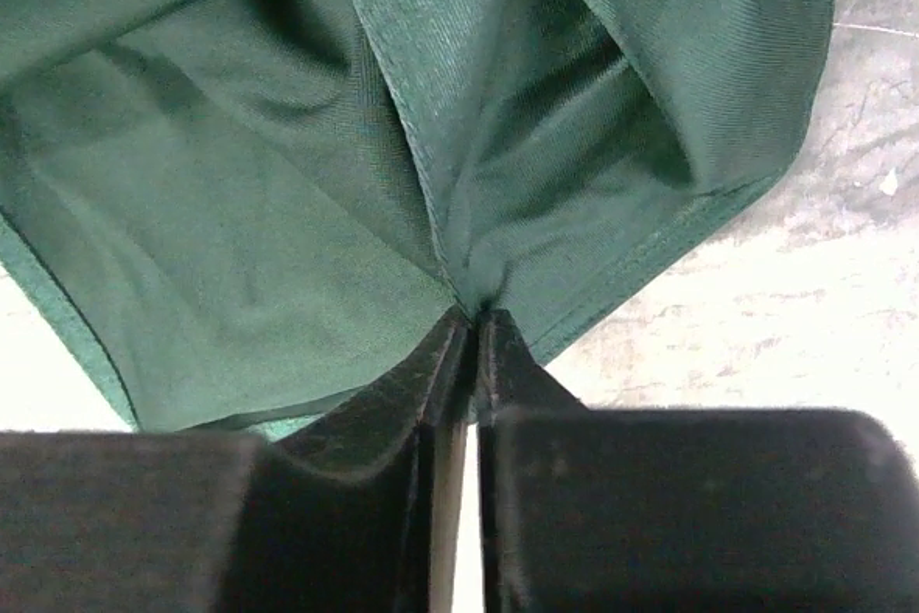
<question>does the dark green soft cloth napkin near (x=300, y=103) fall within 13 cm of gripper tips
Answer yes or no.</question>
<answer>yes</answer>
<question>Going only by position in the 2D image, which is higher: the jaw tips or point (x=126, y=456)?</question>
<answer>the jaw tips</answer>
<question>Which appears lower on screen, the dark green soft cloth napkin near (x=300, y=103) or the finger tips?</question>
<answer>the finger tips</answer>
